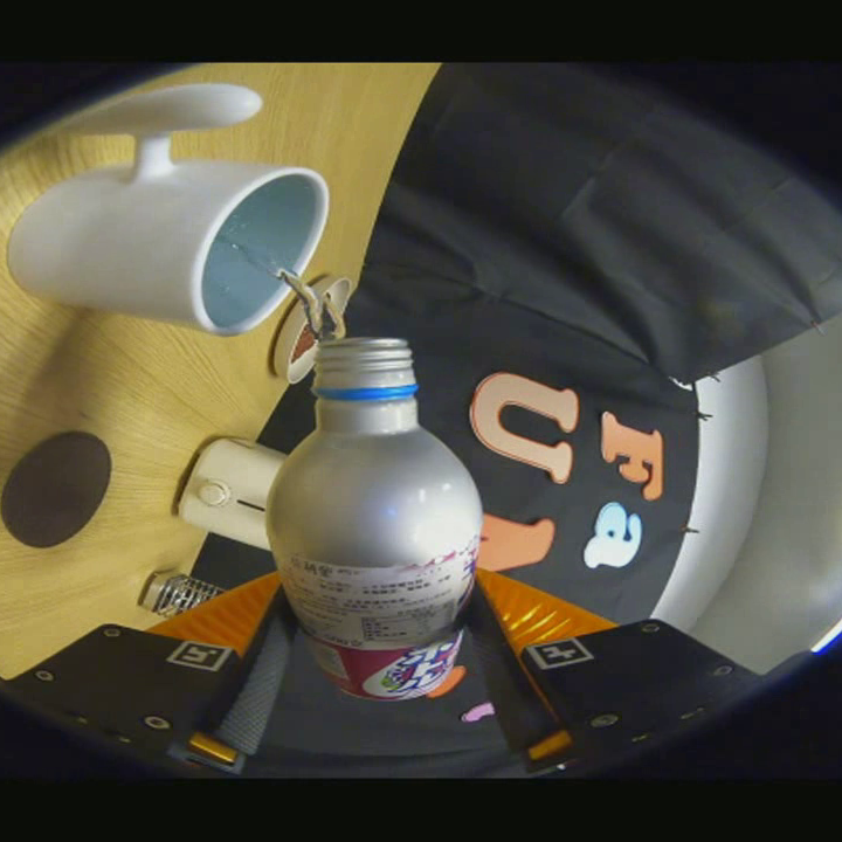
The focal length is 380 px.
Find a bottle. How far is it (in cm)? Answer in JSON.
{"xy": [373, 498], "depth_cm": 9.3}
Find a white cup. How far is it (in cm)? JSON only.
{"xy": [159, 241], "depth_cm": 7.0}
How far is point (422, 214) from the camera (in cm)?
67.4
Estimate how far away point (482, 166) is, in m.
0.521
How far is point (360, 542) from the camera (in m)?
0.092
